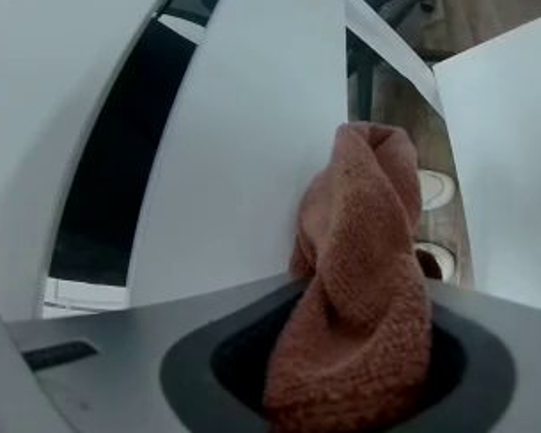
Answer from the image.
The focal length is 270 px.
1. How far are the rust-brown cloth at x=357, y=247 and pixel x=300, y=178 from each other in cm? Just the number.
6.2
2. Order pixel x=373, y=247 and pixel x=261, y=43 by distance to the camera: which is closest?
pixel x=373, y=247
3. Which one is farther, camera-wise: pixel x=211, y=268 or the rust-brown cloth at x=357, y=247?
pixel x=211, y=268
